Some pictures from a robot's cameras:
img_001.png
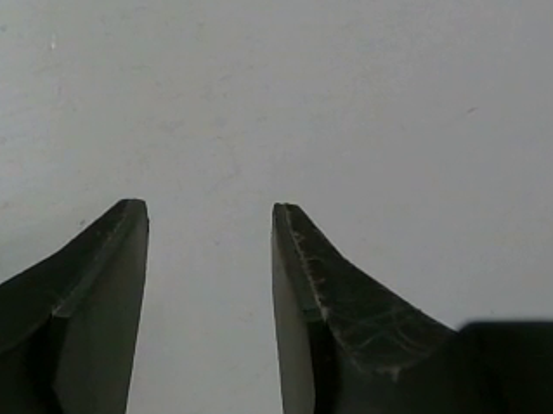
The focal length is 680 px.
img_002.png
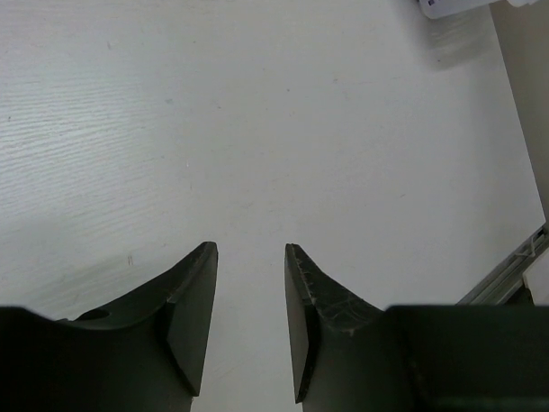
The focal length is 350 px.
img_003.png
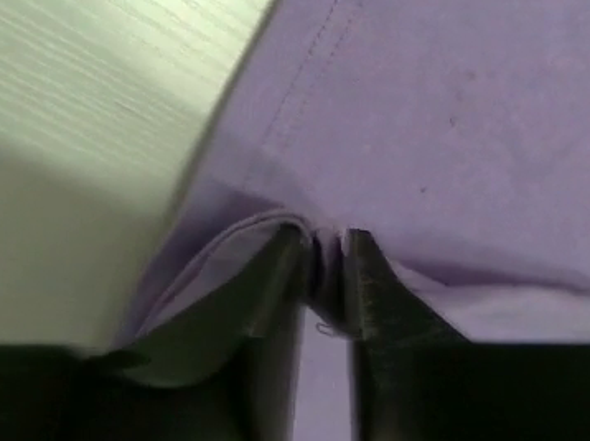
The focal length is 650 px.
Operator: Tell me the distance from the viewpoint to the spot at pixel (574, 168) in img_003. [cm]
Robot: 22.4 cm
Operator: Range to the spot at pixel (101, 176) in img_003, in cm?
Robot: 15.3 cm
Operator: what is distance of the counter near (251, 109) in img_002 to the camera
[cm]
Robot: 30.5 cm
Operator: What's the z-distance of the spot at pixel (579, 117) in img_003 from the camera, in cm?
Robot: 21.4 cm
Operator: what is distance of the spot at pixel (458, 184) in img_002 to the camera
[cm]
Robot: 47.3 cm
